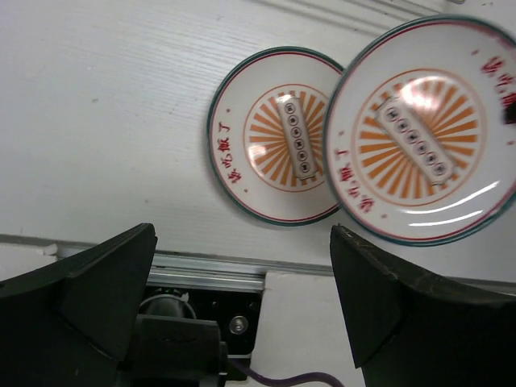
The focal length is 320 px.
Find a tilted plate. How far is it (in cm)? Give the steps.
Pixel: (423, 133)
Edge pixels: (420, 19), (420, 245)
Size in the image = 245 - 19 = 226 px
True size ~ 17.4 cm
Depth = focal length * true size / size in the image = 320 * 17.4 / 226 = 24.6 cm
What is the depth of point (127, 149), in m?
0.299
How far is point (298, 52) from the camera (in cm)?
31.1
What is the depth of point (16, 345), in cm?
6.5
